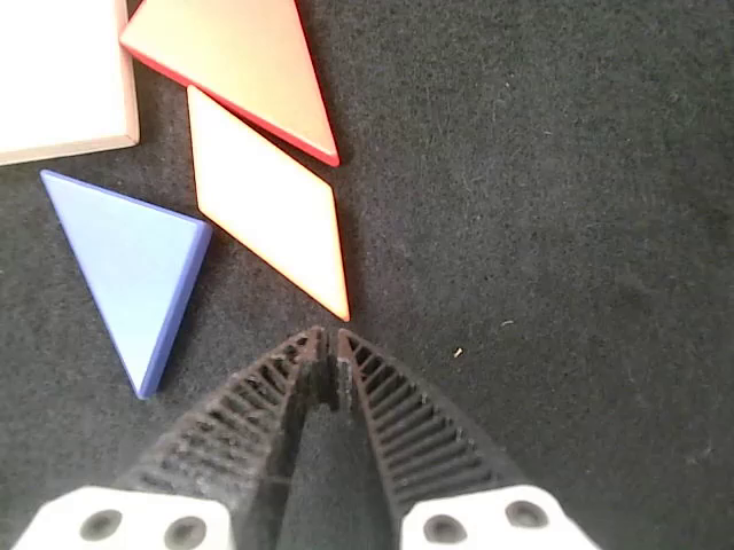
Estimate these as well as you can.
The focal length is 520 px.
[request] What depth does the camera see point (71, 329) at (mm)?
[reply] Point (71, 329) sits about 139 millimetres away.
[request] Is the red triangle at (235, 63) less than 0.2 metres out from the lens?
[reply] yes
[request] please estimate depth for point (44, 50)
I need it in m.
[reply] It's about 0.142 metres away.
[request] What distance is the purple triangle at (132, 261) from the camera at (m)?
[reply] Roughly 0.132 metres.
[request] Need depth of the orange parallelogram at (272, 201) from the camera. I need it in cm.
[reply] The camera is 13.1 centimetres from the orange parallelogram at (272, 201).
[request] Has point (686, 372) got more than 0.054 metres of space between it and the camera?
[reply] yes
